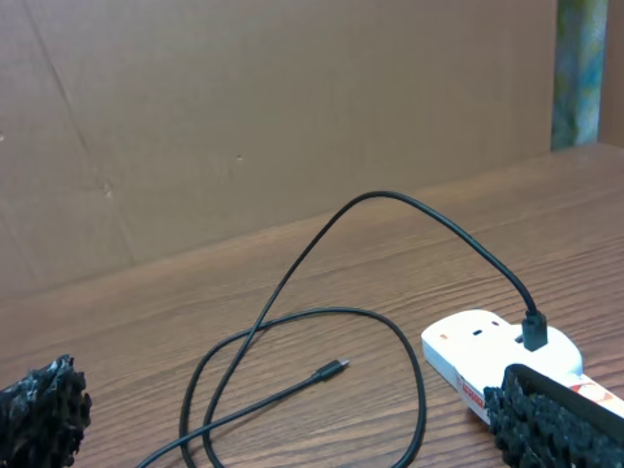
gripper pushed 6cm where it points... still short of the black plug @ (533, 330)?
Yes.
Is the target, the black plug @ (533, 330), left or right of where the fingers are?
My answer: right.
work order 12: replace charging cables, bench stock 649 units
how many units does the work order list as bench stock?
649 units
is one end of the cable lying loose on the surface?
yes, one end is lying free on the wooden surface.
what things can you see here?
a thin cable, a power strip, a wooden surface, a plain panel behind it and two dark textured gripper tips.
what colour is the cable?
black
